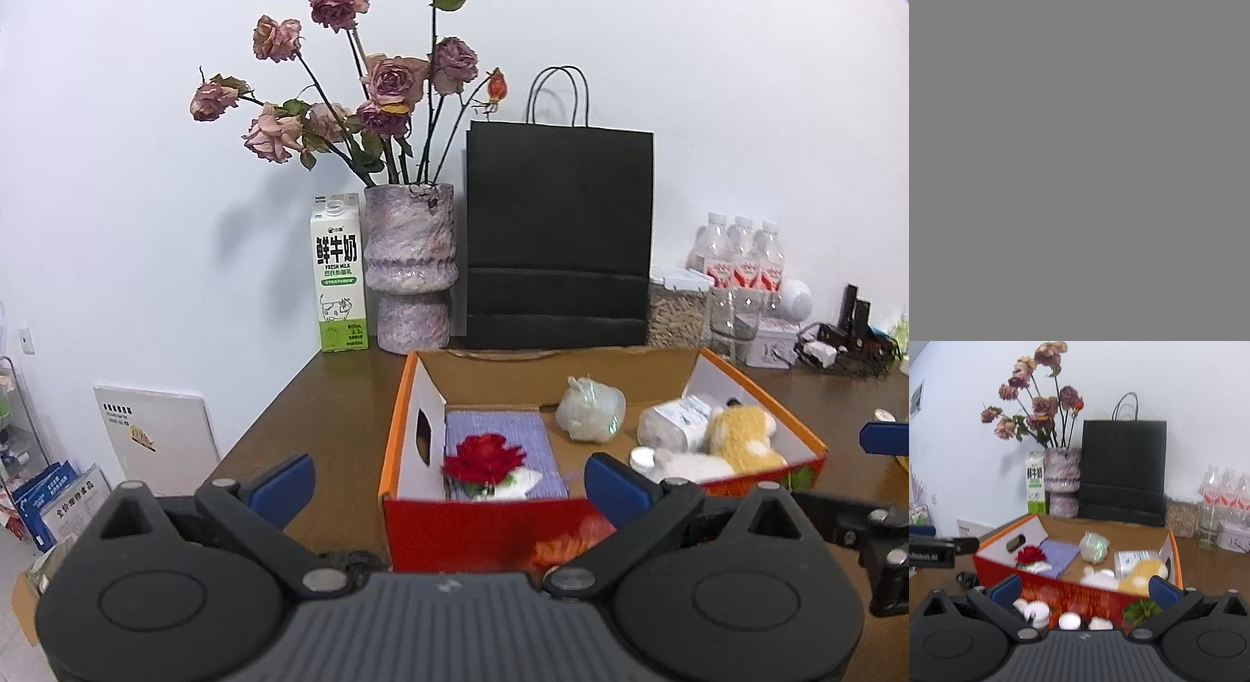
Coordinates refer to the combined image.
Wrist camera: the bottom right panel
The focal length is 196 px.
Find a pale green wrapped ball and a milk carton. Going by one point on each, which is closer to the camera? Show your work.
Pale green wrapped ball: at (1095, 546), depth ≈ 38.1 cm
Milk carton: at (1036, 484), depth ≈ 68.4 cm
Compare the depths: 38.1 < 68.4
Closer: pale green wrapped ball
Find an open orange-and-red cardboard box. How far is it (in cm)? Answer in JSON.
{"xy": [1174, 551], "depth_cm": 30.9}
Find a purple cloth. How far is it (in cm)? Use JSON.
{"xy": [1059, 551], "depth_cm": 44.1}
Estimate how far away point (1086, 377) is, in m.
0.554
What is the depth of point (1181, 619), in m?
0.065
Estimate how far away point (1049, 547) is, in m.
0.456
